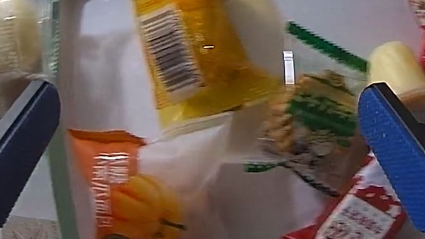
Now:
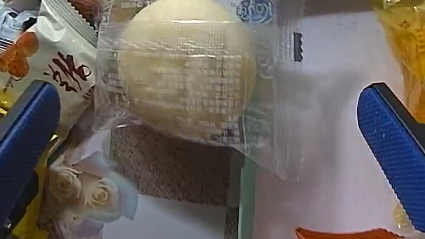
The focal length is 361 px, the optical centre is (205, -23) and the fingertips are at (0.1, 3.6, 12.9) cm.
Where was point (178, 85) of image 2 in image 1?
out of view
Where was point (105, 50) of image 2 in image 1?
out of view
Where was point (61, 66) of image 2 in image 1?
out of view
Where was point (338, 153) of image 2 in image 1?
[119, 88]
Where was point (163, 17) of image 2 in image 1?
out of view
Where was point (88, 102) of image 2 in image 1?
out of view
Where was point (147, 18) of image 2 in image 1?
out of view
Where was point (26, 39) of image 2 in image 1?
out of view
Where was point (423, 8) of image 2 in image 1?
out of view
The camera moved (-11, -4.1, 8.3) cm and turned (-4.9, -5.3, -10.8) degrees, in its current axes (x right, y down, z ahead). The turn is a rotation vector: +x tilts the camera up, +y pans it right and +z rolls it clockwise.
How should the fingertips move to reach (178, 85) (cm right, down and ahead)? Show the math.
In image 1: out of view, so can't triangulate
Depth ≈ 12.6 cm
Right of the camera = (x - centre x) · depth / focal length = (178 - 205) · 12.6 / 361 = -0.9 cm
Down from the camera = (y - centre y) · depth / focal length = (85 - (-23)) · 12.6 / 361 = 3.8 cm
From the fingertips = (right, down, depth) - fingertips = (-0.9, 3.8, 12.6) - (0.1, 3.6, 12.9) = (-1.0, 0.2, -0.3) cm
Between the fingers? yes
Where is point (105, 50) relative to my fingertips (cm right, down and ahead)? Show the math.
In image 1: out of view, so can't triangulate
Depth ≈ 14.3 cm
Right of the camera ≈ -4.2 cm
Down from the camera ≈ 3.0 cm
From the fingertips = (right, down, depth) - fingertips = (-4.2, 3.0, 14.3) - (0.1, 3.6, 12.9) = (-4.3, -0.6, 1.4) cm
Between the fingers? no
